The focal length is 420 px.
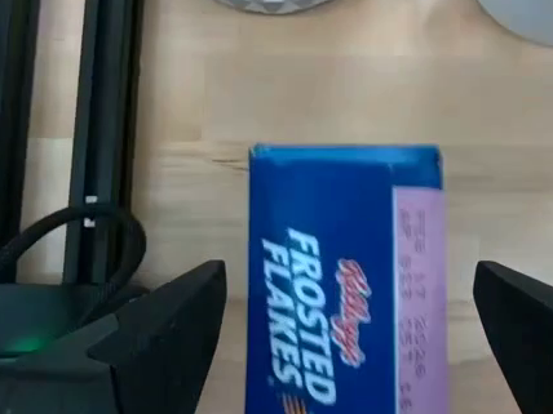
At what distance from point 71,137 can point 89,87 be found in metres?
0.027

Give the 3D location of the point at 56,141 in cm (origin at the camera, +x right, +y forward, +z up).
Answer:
(-10.5, 21.0, 3.2)

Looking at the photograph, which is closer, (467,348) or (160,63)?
(467,348)

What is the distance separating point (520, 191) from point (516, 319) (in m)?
0.141

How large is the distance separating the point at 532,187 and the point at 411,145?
66 millimetres

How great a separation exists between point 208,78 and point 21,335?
14.3 centimetres

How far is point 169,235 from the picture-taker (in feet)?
0.695

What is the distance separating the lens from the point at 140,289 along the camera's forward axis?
7.94 inches

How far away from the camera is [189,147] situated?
21.5 cm

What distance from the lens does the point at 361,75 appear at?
0.693 feet

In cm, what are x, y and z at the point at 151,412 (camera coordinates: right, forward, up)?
(-2.0, 7.1, -3.4)

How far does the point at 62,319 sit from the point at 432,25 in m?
0.223

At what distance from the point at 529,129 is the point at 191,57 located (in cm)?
17.7

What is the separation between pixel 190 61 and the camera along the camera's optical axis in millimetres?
220

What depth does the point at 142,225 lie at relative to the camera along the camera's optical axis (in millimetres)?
213

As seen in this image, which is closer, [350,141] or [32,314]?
[32,314]

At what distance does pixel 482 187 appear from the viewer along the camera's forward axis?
0.659 ft

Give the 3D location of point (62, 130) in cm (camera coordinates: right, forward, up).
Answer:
(-10.2, 21.1, 3.7)

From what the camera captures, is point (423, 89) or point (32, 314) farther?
point (423, 89)

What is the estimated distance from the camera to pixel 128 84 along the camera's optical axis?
0.209m

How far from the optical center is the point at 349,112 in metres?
0.210
